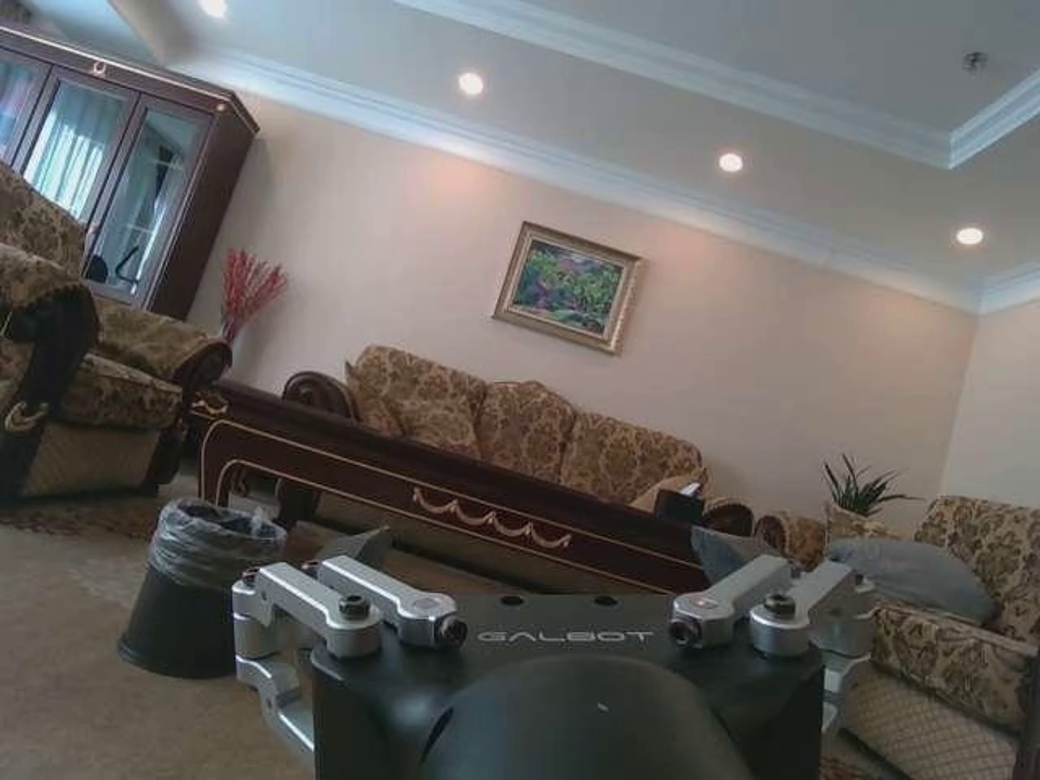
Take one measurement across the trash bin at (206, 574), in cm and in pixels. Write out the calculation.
Physical span ~ 33.4 cm
Edges: (174, 677), (228, 509)
Apparent span = sqrt((228 - 174)**2 + (677 - 509)**2) = 176 px
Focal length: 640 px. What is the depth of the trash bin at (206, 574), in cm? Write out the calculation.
Distance = focal length * physical span / apparent span = 640 * 33.4 / 176 = 121.5 cm
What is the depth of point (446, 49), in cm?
338.5
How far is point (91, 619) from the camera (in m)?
1.226
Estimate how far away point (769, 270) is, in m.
4.049
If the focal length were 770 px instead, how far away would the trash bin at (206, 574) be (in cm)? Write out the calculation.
Distance = focal length * physical span / apparent span = 770 * 33.4 / 176 = 146.1 cm
